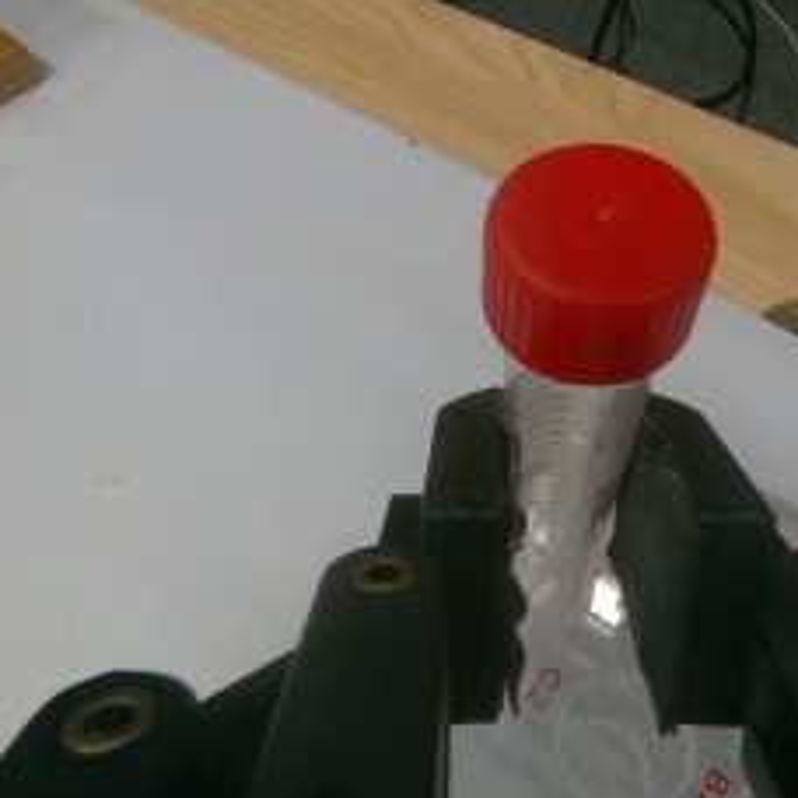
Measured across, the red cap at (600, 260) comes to 0.6 in.
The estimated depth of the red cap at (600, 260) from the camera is 2.1 in.
